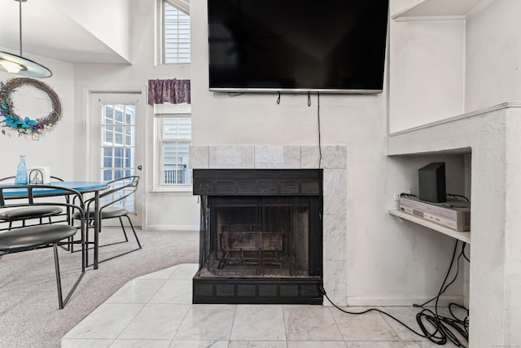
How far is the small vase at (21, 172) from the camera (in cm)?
213.1
